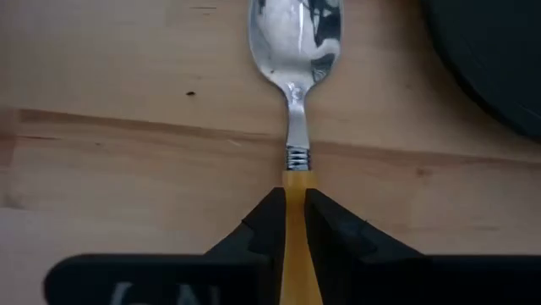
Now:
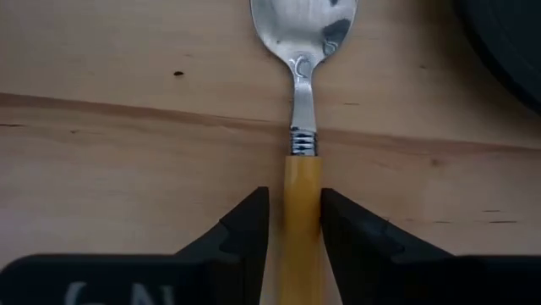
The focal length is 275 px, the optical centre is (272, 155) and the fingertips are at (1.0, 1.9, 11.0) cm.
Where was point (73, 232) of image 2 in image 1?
[105, 233]
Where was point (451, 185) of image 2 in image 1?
[436, 193]
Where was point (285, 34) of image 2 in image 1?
[279, 65]
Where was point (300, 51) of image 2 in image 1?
[292, 79]
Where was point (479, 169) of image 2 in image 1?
[461, 178]
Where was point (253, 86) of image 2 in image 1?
[254, 106]
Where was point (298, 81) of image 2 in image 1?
[292, 104]
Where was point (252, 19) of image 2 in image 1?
[251, 52]
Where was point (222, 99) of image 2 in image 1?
[228, 116]
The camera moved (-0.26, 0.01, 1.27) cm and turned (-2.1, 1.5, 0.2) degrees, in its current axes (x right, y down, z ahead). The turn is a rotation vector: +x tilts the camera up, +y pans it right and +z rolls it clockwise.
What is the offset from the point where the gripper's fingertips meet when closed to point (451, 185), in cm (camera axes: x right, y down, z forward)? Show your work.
Match in image 1: (436, 193)
Lens distortion: small
Corrected for the turn = (436, 193) rotated by (2.1, -1.5, -0.2) degrees = (426, 182)
Disparity in x = 426 - 451 = -25 px
Pixels from centre = 426 - 272 = 154 px
Depth = (focal length * move right - pixels from centre * move ahead) / disparity = (275 * (-0.26) - 154 * 1.27) / (-25) = (-71.5 - 195.58) / (-25) = -267.08 / (-25) = 10.7 cm
Right of the camera = (x - centre x) * depth / focal length = (451 - 272) * 10.7 / 275 = 7.0 cm
Down from the camera = (y - centre y) * depth / focal length = (185 - 155) * 10.7 / 275 = 1.2 cm
From the fingertips = (right, down, depth) - fingertips = (7.0, 1.2, 10.7) - (1.0, 1.9, 11.0) = (6.0, -0.7, -0.3) cm
If I closed now, would that point be between the fingertips? no
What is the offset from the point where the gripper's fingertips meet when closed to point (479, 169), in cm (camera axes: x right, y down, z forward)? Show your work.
Match in image 1: (461, 178)
Lens distortion: small
Corrected for the turn = (461, 178) rotated by (2.1, -1.5, -0.2) degrees = (450, 167)
Disparity in x = 450 - 479 = -29 px
Pixels from centre = 450 - 272 = 178 px
Depth = (focal length * move right - pixels from centre * move ahead) / disparity = (275 * (-0.26) - 178 * 1.27) / (-29) = (-71.5 - 226.06) / (-29) = -297.56 / (-29) = 10.3 cm
Right of the camera = (x - centre x) * depth / focal length = (479 - 272) * 10.3 / 275 = 7.8 cm
Down from the camera = (y - centre y) * depth / focal length = (169 - 155) * 10.3 / 275 = 0.5 cm
From the fingertips = (right, down, depth) - fingertips = (7.8, 0.5, 10.3) - (1.0, 1.9, 11.0) = (6.8, -1.4, -0.7) cm
If I closed now, would that point be between the fingertips? no
